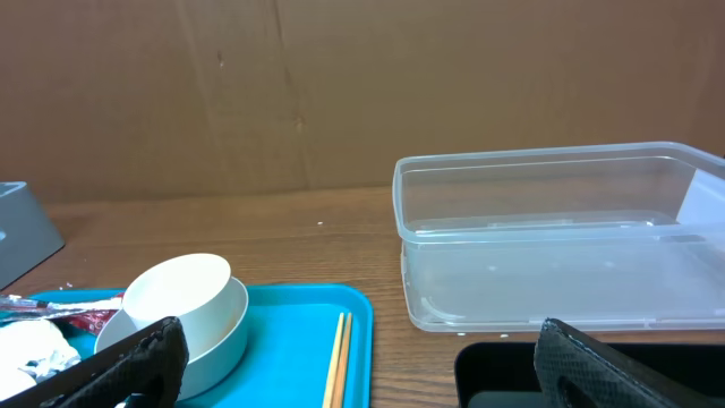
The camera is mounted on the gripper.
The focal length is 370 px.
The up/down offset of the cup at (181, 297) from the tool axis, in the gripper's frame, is 11 cm down.
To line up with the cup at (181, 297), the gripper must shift left.
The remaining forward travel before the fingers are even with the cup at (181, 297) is 15 cm.
